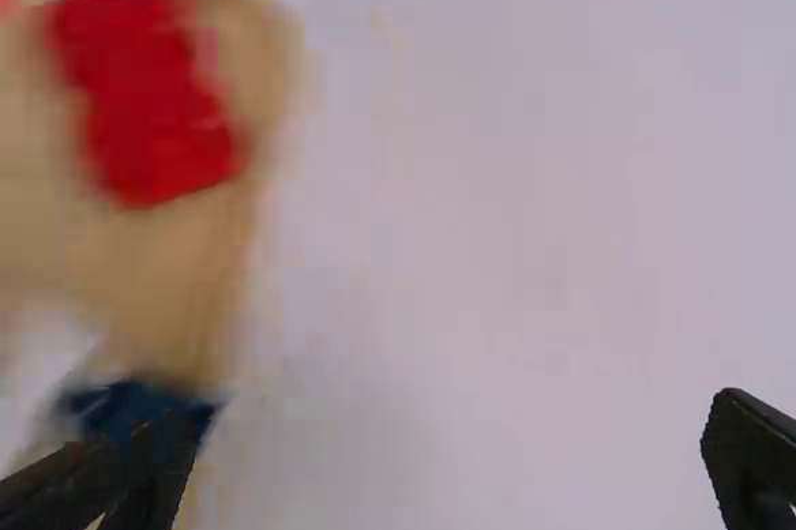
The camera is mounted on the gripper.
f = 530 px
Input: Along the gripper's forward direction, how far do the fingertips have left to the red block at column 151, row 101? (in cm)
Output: 15.7 centimeters along the approach axis.
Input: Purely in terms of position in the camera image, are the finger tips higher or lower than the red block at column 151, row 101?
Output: The finger tips are lower in the camera image.
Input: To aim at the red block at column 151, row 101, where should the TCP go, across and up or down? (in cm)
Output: Correction is 12.7 centimeters left and 2.2 centimeters up.
